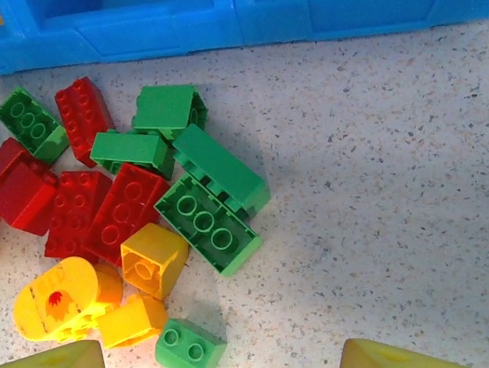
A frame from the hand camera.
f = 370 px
Input: From the camera's view, if a tape measure were pulled out from the gripper to reach the small green brick at (32, 124), which way would it extend, right or left?
Output: Left.
Input: In the picture, is moving to the small green brick at (32, 124) from the centre a move towards or away from the right edge?
Output: Away from.
